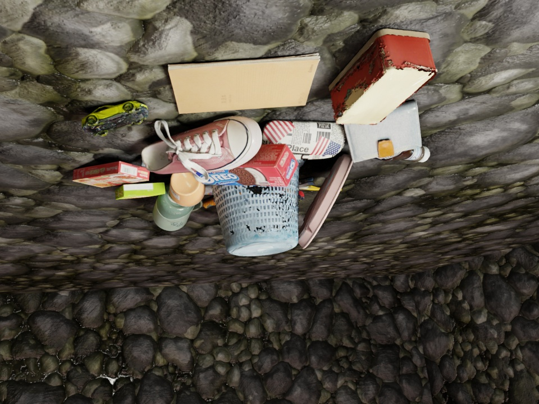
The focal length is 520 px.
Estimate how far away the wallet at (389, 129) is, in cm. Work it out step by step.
Edge pixels: (348, 145), (419, 122)
Actual span ≈ 13.6 cm
Apparent span = √((419 − 348)² + (145 − 122)²) = 75 px
Depth = focal length × actual span / apparent span = 520 × 13.6 / 75 = 94.3 cm
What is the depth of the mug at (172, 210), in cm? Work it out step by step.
Edge pixels: (158, 195), (196, 209)
Actual span ≈ 9.3 cm
Apparent span = √((196 − 158)² + (209 − 195)²) = 40 px
Depth = focal length × actual span / apparent span = 520 × 9.3 / 40 = 120.9 cm
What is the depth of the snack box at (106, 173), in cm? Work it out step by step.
Edge pixels: (72, 180), (146, 169)
Actual span ≈ 15.1 cm
Apparent span = √((146 − 72)² + (180 − 169)²) = 75 px
Depth = focal length × actual span / apparent span = 520 × 15.1 / 75 = 104.7 cm
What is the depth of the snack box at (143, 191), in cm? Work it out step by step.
Edge pixels: (115, 192), (165, 188)
Actual span ≈ 11.0 cm
Apparent span = √((165 − 115)² + (192 − 188)²) = 50 px
Depth = focal length × actual span / apparent span = 520 × 11.0 / 50 = 114.4 cm
